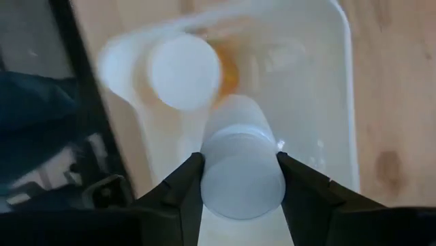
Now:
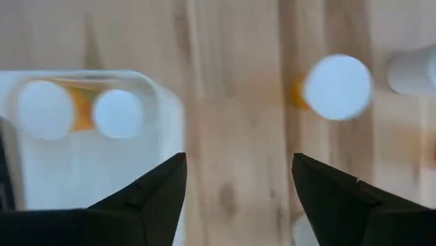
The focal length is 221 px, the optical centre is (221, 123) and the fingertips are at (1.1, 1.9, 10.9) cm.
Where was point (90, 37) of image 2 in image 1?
[186, 4]
